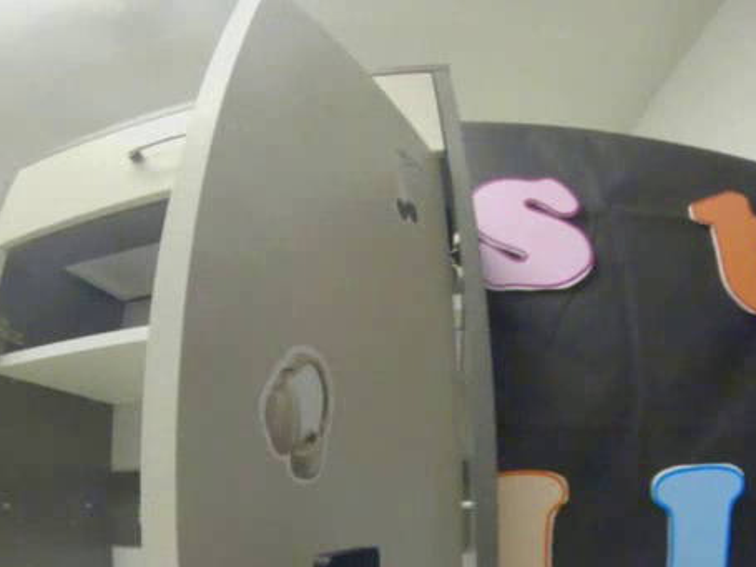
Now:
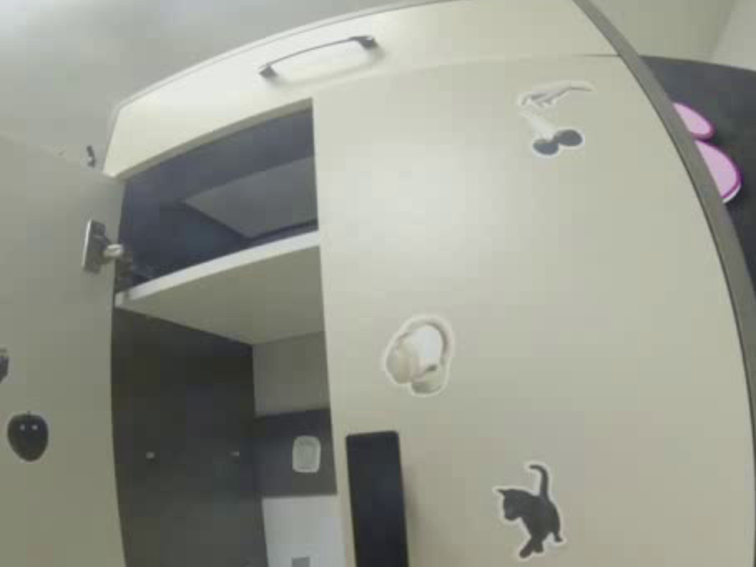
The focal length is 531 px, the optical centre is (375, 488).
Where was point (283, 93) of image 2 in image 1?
[149, 181]
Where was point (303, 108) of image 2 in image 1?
[163, 198]
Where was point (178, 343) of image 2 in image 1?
[43, 403]
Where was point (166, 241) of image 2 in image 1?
[44, 306]
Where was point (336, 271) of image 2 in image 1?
[150, 369]
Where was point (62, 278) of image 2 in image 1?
out of view
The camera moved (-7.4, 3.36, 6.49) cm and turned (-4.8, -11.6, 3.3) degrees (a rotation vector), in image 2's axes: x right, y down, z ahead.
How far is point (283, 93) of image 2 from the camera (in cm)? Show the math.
Match in image 1: (149, 181)
Lens distortion: too large to triangulate
Depth ≈ 32.4 cm
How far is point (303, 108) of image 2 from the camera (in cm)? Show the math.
Match in image 1: (163, 198)
Lens distortion: too large to triangulate
Depth ≈ 32.7 cm
